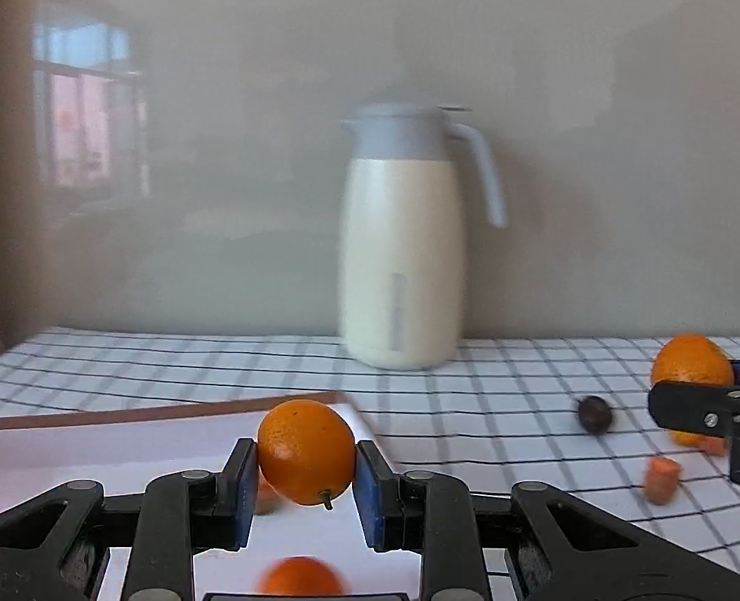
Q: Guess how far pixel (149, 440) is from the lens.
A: 34.5 cm.
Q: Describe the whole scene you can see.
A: Your black gripper is holding an orange fruit over a shallow white tray with a brown edge, and more orange items are in the tray. The tray sits on a white surface with dark grid lines, where a cream jug with a grey lid and handle stands near a pale, shiny wall. On the right are a small dark round object, a few orange items and part of another black device by an orange fruit.
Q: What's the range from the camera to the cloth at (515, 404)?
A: 46.6 cm.
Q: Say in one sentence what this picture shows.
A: A black gripper holds an orange fruit above a white tray on a checked tabletop, with a cream and grey jug standing behind.
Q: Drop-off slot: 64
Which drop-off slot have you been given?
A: Slot 64
